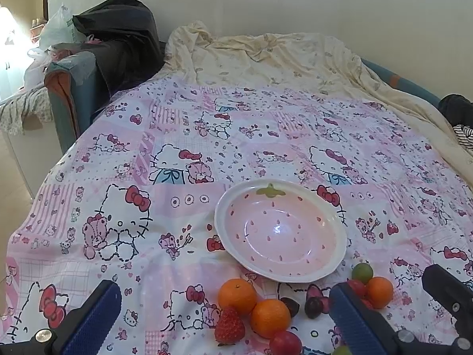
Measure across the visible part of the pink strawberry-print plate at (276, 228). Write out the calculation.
Physical size: about 20.0 cm
Edge pixels: (219, 199), (341, 260)
Size in pixels = sqrt((341 - 219)^2 + (260 - 199)^2) = 136 px
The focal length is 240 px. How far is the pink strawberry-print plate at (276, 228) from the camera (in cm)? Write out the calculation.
Depth = focal length * physical size / size in pixels = 240 * 20.0 / 136 = 35.3 cm
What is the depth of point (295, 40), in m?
1.21
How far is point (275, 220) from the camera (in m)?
0.39
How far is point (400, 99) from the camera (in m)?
0.82
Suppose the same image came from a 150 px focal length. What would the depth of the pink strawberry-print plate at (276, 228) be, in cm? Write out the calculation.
Depth = focal length * physical size / size in pixels = 150 * 20.0 / 136 = 22.1 cm
